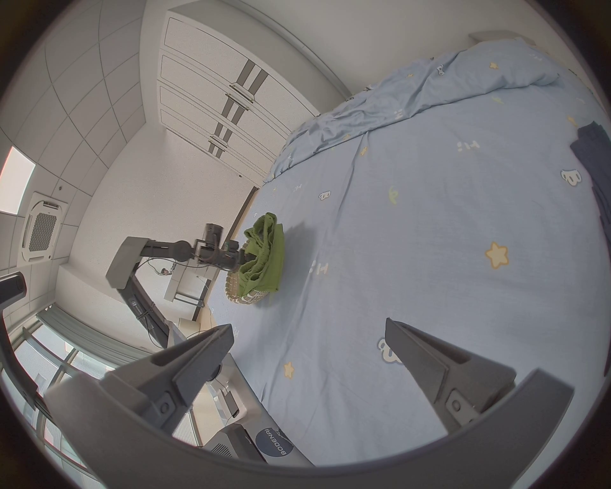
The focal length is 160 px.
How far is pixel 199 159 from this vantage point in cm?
277.7

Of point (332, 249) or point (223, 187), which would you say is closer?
point (332, 249)

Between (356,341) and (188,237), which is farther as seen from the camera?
(188,237)

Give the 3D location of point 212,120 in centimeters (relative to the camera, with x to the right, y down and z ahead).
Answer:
(-96.1, -130.4, 133.3)

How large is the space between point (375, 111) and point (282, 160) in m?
0.652

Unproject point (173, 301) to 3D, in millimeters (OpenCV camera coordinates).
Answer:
(-2540, 1104, 2590)

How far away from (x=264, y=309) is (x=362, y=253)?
1.102 feet

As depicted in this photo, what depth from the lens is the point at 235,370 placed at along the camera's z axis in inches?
16.70

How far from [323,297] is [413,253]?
0.646 feet

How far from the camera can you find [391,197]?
0.325m

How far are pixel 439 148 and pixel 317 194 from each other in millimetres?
384

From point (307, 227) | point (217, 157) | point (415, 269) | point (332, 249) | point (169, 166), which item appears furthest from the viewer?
point (169, 166)

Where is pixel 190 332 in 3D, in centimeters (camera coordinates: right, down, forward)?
(-197.0, 151.9, 229.9)

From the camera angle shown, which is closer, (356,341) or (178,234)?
(356,341)

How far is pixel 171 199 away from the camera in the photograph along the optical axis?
102.37 inches

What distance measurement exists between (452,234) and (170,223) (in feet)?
12.320

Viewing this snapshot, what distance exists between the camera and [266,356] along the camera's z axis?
0.374 m

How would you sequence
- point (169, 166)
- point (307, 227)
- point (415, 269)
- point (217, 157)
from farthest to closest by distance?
point (169, 166), point (217, 157), point (307, 227), point (415, 269)

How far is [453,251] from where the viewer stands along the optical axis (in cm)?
19.5

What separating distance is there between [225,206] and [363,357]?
11.850 feet

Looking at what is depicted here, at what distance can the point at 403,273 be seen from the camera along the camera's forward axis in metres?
0.243

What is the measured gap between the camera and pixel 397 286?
0.790ft

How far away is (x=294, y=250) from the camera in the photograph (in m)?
0.501
